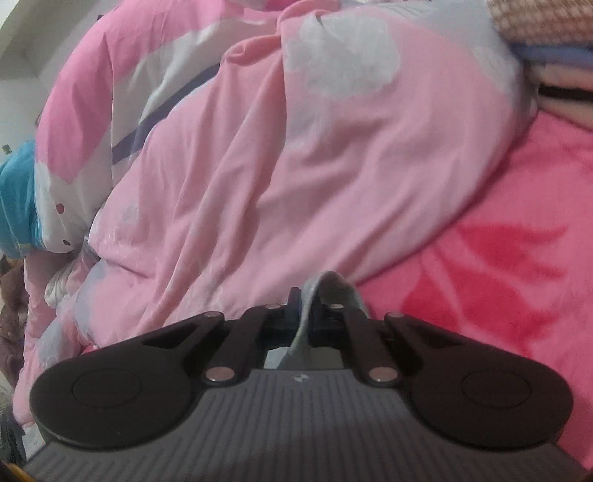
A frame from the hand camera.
How far back from the lens is point (235, 39), in cm?
Answer: 25.8
How far back from the lens is point (282, 120), in cm?
Answer: 19.3
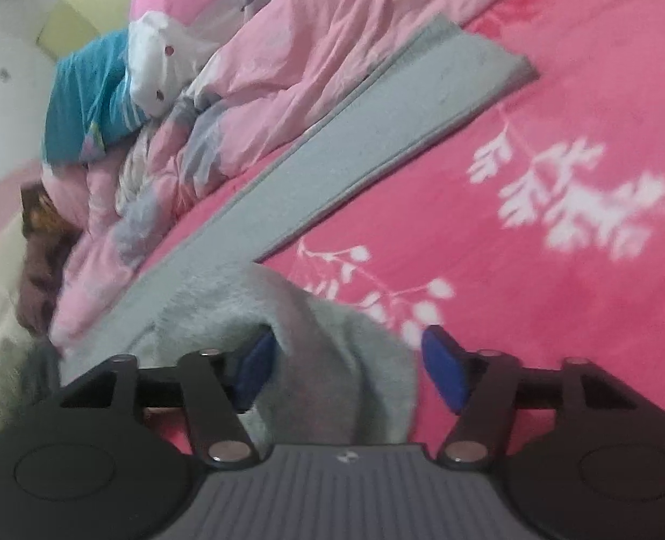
How far back from the lens is point (24, 162), in cm?
Answer: 137.7
How far back from the lens is point (87, 272), in cm?
Answer: 73.6
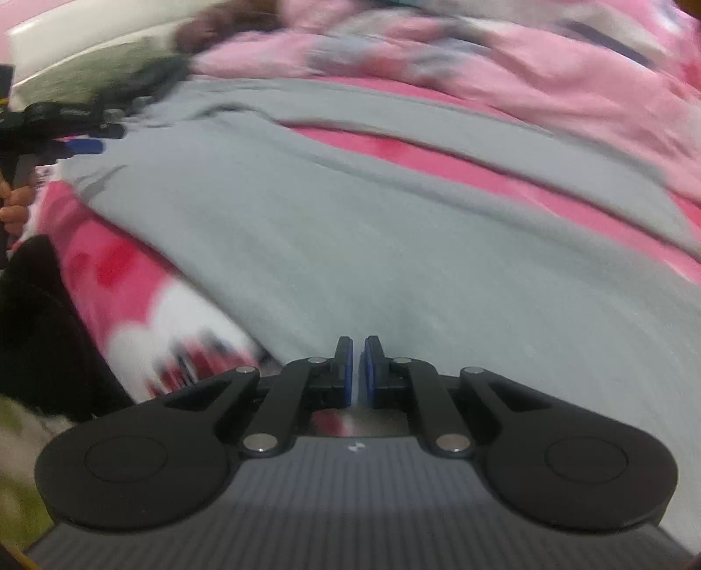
How far back from the lens is point (610, 119), in cm?
Answer: 35.9
How far back from the lens is point (448, 88), in cm?
Answer: 52.3
